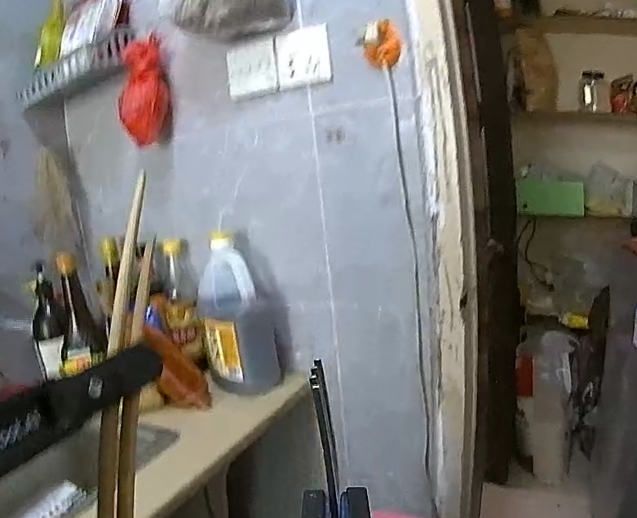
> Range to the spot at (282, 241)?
Depth: 31.0 inches.
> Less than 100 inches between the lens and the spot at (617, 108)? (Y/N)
Y.
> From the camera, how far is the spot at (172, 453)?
I'd estimate 23.6 inches.
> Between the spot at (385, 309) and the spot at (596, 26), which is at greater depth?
The spot at (596, 26).
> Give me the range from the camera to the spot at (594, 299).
Maybe 64.4 inches.
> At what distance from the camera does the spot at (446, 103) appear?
That's 25.5 inches.
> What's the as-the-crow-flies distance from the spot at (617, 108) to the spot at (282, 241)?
~59.0 inches
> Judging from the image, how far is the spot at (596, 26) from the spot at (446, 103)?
Approximately 57.9 inches.
